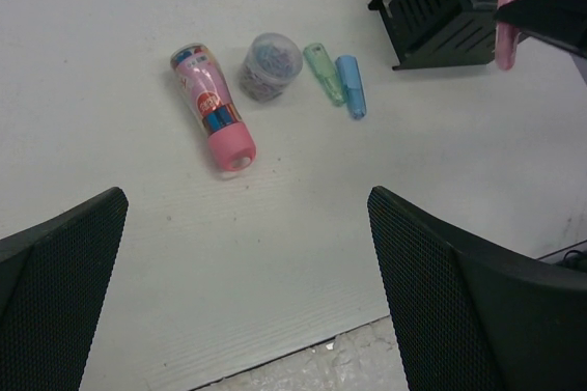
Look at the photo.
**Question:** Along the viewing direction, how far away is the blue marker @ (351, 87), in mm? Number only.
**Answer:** 502

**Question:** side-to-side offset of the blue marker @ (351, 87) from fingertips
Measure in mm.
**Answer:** right by 118

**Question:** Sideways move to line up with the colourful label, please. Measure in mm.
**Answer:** left by 39

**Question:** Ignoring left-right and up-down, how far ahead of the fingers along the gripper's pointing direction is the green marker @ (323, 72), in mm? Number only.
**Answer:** 324

